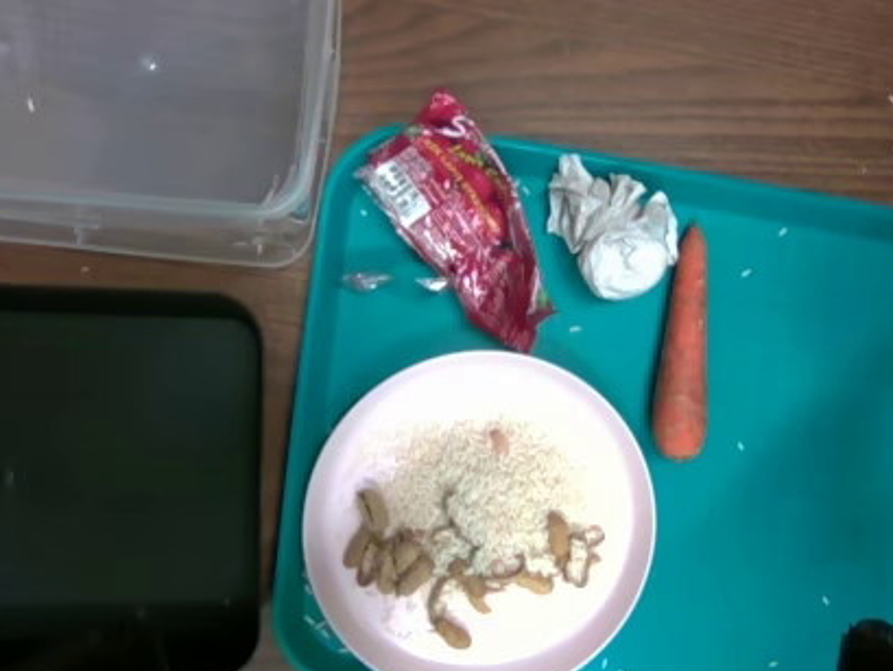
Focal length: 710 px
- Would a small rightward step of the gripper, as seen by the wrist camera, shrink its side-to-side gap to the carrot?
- yes
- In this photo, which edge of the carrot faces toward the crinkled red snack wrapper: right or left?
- left
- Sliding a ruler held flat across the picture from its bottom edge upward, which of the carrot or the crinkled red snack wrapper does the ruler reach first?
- the carrot
